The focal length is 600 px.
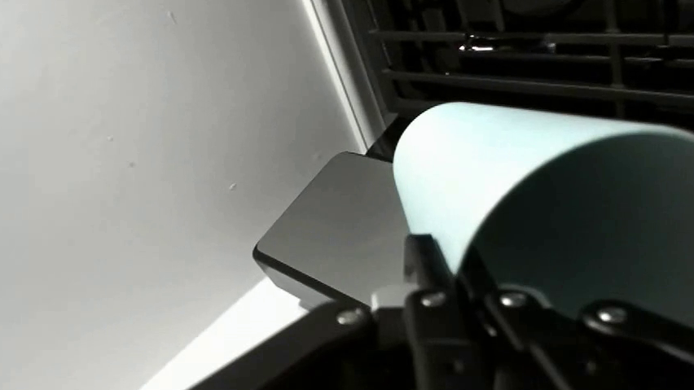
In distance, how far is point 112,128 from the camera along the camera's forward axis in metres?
0.71

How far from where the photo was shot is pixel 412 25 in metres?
0.70

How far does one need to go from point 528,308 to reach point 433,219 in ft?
0.17

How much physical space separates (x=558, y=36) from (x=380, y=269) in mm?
280

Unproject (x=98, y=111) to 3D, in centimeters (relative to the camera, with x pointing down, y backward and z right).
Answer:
(-9.8, -69.1, -28.9)

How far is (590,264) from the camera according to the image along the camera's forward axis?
0.703 ft

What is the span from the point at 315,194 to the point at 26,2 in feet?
1.28

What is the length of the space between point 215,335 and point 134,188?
24.9cm

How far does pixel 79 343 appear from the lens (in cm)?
73.9

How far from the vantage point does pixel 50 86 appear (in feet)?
2.13

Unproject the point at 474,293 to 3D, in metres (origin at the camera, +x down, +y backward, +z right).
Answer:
(0.023, -0.138, 0.029)

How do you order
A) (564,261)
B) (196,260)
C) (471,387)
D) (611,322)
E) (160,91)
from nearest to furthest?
1. (471,387)
2. (611,322)
3. (564,261)
4. (160,91)
5. (196,260)

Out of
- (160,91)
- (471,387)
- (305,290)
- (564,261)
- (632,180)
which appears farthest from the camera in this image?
(160,91)

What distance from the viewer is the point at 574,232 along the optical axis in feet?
0.73

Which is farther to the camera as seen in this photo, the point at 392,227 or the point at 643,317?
the point at 392,227

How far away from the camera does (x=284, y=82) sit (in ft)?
2.81

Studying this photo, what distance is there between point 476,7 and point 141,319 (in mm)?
569

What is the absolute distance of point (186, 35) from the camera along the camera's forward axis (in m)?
0.74

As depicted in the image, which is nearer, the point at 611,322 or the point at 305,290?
the point at 611,322

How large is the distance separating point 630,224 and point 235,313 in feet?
2.43

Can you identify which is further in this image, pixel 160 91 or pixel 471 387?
pixel 160 91

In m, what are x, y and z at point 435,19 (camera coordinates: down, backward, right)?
(-0.195, -0.670, 0.098)

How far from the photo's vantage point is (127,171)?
0.73m
